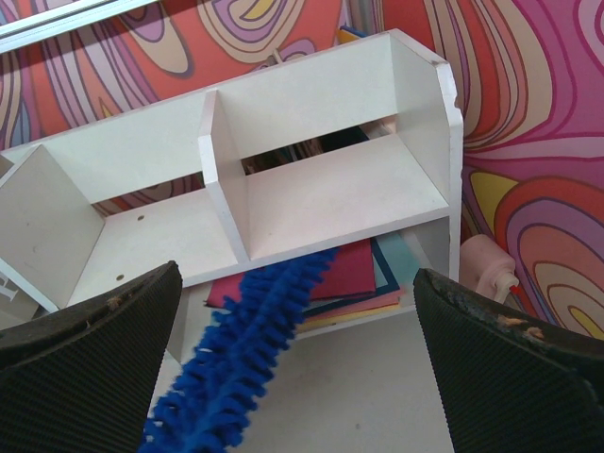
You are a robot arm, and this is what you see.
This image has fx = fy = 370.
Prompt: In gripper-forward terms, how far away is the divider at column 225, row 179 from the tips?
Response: 5.7 in

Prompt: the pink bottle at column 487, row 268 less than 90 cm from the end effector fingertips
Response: yes

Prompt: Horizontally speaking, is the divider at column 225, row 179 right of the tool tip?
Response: no

